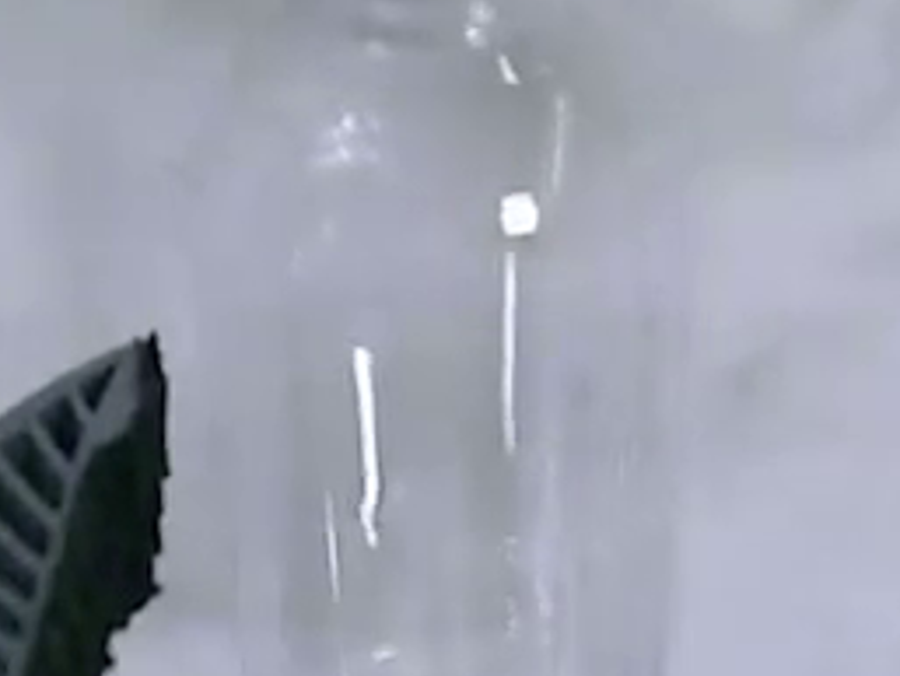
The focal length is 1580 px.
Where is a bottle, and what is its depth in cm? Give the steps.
Pixel: (439, 278)
Edges: (237, 383), (661, 376)
Apparent size = sqrt((661 - 237)**2 + (383 - 376)**2) = 424 px
Real size ~ 4.5 cm
Depth = focal length * real size / apparent size = 1580 * 4.5 / 424 = 16.8 cm
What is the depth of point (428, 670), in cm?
18.9
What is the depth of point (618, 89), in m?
0.152
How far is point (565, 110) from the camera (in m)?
0.153
